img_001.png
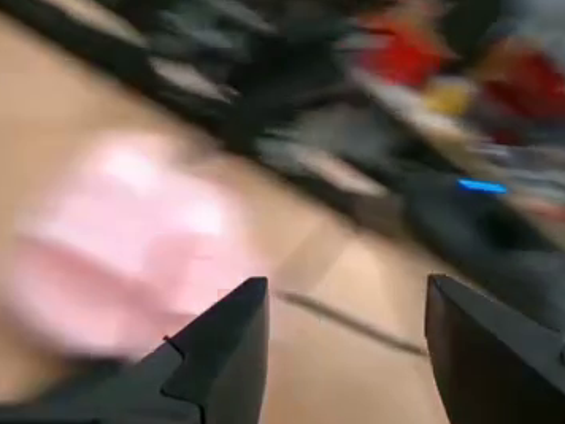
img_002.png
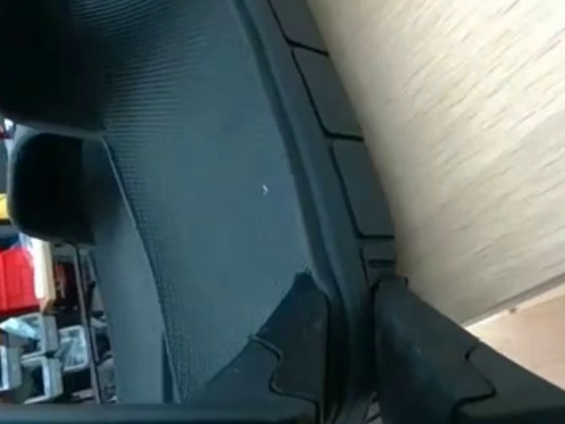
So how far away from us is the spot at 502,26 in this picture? 0.092 m, roughly.
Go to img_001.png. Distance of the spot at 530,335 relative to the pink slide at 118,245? Roughly 0.336 m.
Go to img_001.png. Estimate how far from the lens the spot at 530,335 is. Looks like 0.075 m.
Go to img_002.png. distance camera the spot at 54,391 Maybe 1.830 m.
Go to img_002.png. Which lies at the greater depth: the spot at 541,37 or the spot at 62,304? I think the spot at 62,304.
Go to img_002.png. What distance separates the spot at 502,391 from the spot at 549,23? Roughly 0.062 m.
